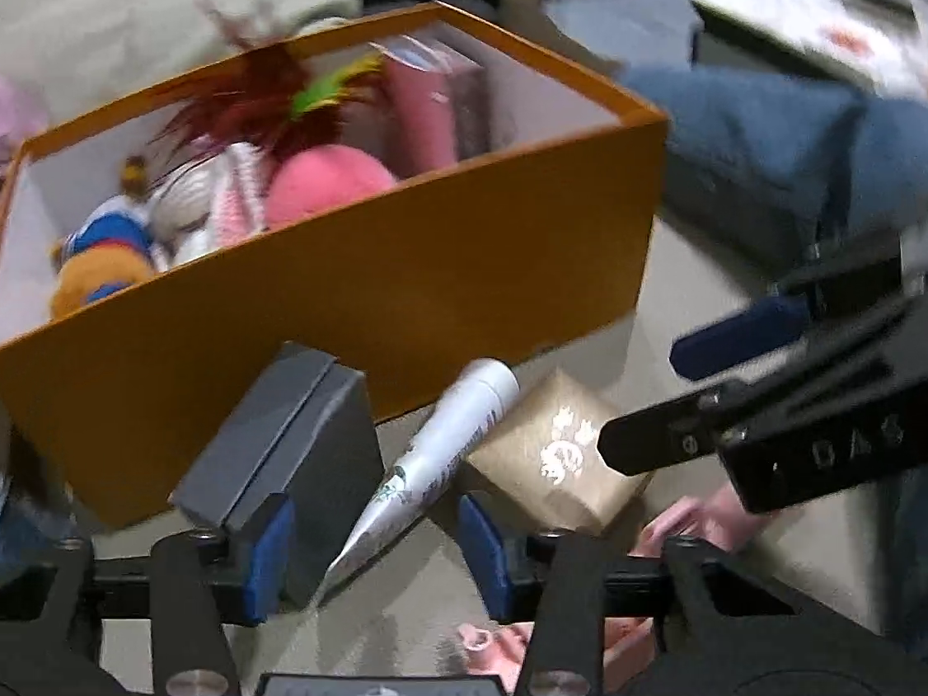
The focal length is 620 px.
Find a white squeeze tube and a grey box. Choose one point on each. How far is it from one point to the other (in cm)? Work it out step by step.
White squeeze tube: pixel (484, 387), depth ≈ 24.4 cm
Grey box: pixel (301, 436), depth ≈ 19.9 cm
Gap in the image plane ≈ 6.9 cm
Depth gap = 24.4 - 19.9 = 4.5 cm
Straight-line distance = sqrt(gap in the image plane^2 + depth gap^2) = sqrt(6.9^2 + 4.5^2) = 8.2 cm
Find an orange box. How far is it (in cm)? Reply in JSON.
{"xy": [507, 254], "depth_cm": 24.5}
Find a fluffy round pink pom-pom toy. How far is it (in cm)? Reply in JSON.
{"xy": [328, 176], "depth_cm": 32.3}
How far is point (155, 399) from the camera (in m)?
0.224
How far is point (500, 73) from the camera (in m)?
0.337
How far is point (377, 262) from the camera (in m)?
0.222
